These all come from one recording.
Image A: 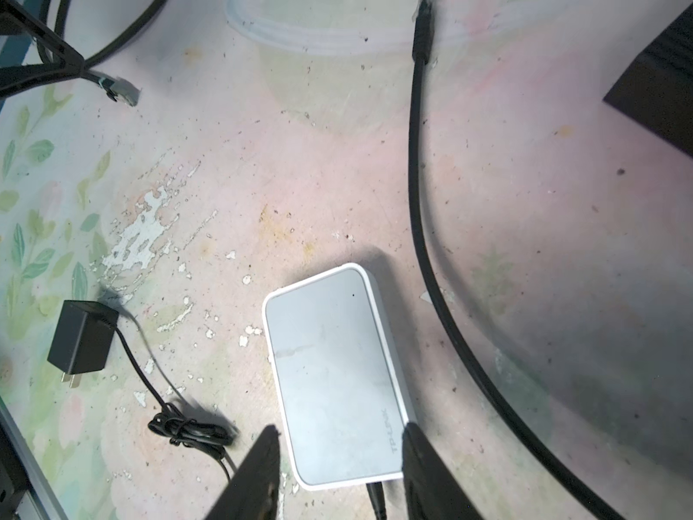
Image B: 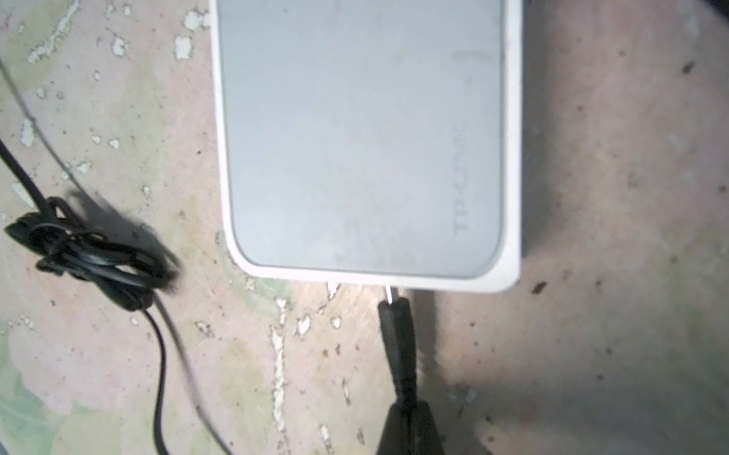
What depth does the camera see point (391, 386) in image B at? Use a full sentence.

Point (391, 386) in image B lies at roughly 10.0 cm from the camera.

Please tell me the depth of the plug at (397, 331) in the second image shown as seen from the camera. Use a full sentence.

Measured from the camera, the plug at (397, 331) in the second image shown is 8.5 cm away.

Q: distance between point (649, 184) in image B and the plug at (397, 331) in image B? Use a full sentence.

The real-world distance between point (649, 184) in image B and the plug at (397, 331) in image B is approximately 6.4 cm.

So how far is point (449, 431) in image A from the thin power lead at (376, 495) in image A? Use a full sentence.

The vector from point (449, 431) in image A to the thin power lead at (376, 495) in image A has a length of 5.0 cm.

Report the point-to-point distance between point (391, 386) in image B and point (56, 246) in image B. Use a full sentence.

The distance separating point (391, 386) in image B and point (56, 246) in image B is roughly 12.0 cm.

